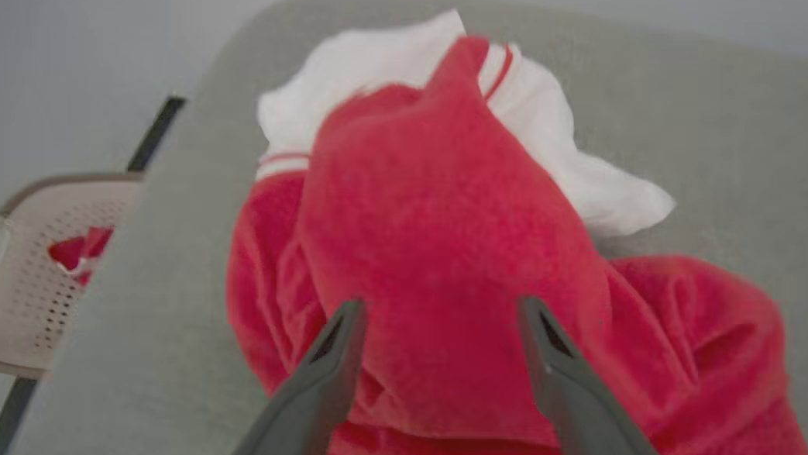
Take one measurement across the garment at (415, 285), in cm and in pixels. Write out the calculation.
True span: about 22.0 cm
Edges: (227, 285), (750, 285)
Span in the image = 750 - 227 = 523 px
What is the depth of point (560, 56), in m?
0.279
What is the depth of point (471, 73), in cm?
16.5
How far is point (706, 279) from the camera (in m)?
0.140
